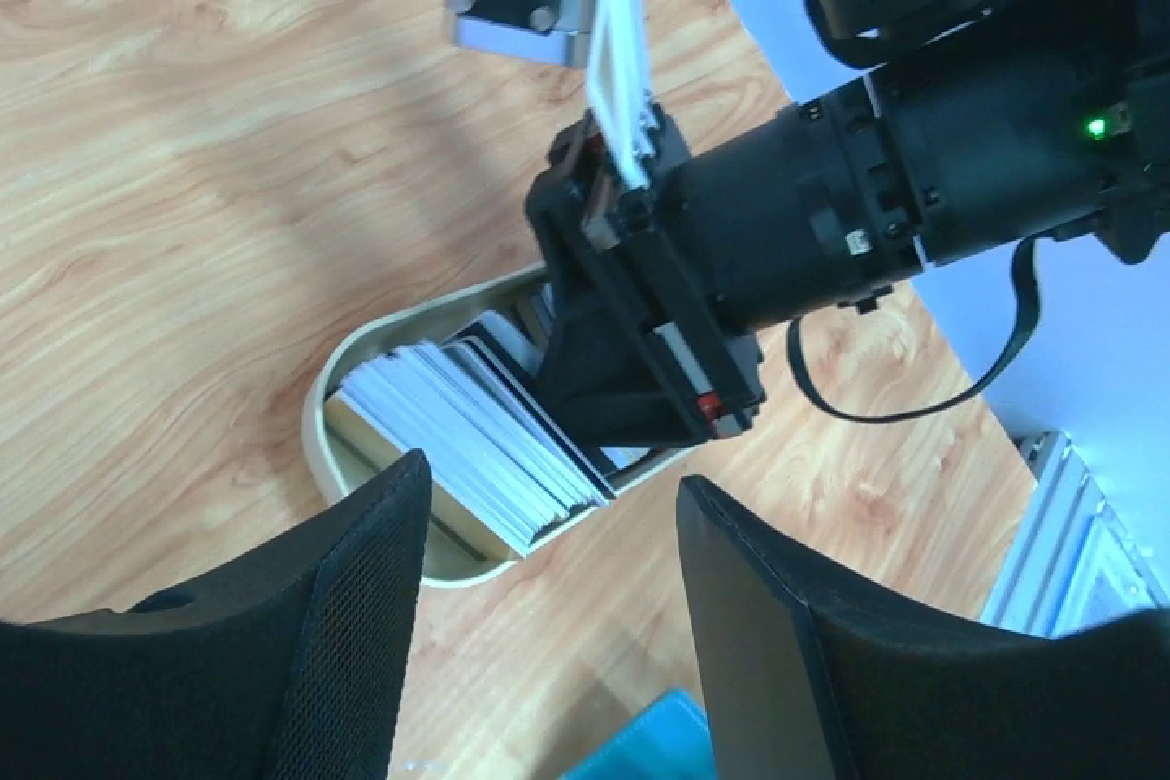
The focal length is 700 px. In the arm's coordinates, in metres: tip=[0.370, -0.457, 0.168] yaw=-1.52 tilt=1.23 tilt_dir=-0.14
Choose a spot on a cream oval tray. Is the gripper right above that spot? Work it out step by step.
Cream oval tray: pixel (457, 567)
Going straight down, the gripper lands at: (375, 541)
Gap right in the image: about 0.021 m
Gap up in the image: about -0.011 m
Image right, in the arm's axes = (cos(yaw), sin(yaw)) = (cos(-1.52), sin(-1.52)) = (0.051, -0.999)
Image up, in the arm's axes = (-sin(yaw), cos(yaw)) = (0.999, 0.051)
Move = gap right * image right + gap up * image up = 0.021 * (0.051, -0.999) + (-0.011) * (0.999, 0.051) = (-0.010, -0.022) m
New position = tip + move = (0.370, -0.457) + (-0.010, -0.022) = (0.360, -0.479) m
Distance to move = sqrt((-0.010)^2 + (-0.022)^2) = 0.024 m
Lined up (within 0.02 m)? 0.024 >= 0.02, so no
